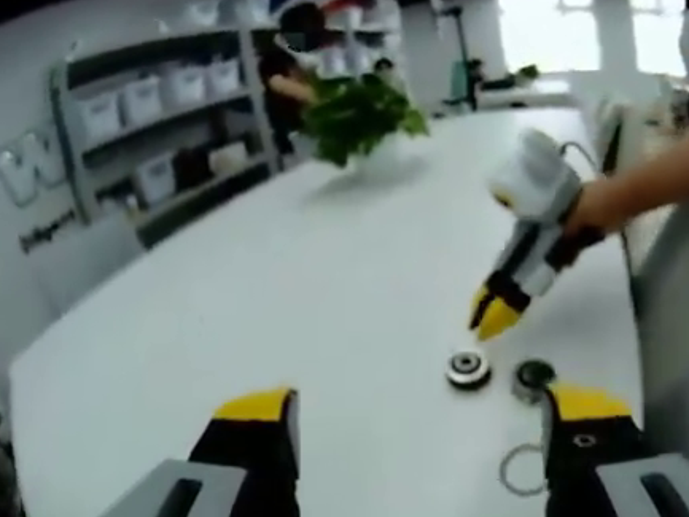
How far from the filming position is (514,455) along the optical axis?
212 millimetres

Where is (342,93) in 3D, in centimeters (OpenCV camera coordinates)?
(-1.8, -44.3, 84.3)

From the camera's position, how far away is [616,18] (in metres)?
2.696

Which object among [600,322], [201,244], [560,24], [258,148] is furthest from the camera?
[560,24]

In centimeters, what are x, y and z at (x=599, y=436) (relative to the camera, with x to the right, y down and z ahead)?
(6.3, 4.9, 6.1)

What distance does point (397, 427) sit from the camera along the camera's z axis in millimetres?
277

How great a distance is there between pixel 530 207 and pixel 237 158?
102.15 inches

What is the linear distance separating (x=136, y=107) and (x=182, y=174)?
0.644 m

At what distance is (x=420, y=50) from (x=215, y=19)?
368.9cm

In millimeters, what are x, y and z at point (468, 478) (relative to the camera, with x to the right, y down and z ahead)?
(86, 174, 212)

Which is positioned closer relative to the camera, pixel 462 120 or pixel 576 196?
pixel 576 196

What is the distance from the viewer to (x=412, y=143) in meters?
1.299

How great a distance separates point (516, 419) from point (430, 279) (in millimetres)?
249

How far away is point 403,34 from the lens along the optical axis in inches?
179.04

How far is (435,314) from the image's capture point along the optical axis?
396 mm

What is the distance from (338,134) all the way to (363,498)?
31.91 inches

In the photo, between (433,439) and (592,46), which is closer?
(433,439)

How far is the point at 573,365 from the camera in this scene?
26.1cm

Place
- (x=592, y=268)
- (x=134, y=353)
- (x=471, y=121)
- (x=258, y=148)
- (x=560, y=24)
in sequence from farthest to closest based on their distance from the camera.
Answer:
(x=560, y=24)
(x=258, y=148)
(x=471, y=121)
(x=134, y=353)
(x=592, y=268)

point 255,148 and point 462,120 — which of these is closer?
point 462,120

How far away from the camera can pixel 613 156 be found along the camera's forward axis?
2.560ft

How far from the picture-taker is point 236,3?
2.038 m

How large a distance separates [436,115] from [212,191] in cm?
188.7
